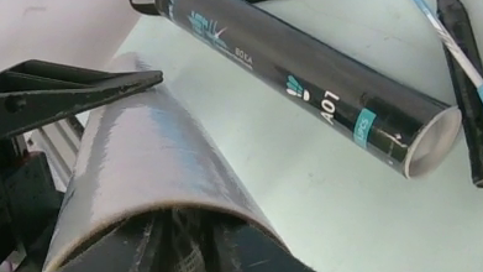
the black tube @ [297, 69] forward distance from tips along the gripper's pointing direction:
25.4 cm
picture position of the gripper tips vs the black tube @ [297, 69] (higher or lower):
lower
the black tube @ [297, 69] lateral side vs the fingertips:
right
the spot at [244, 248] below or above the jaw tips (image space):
below
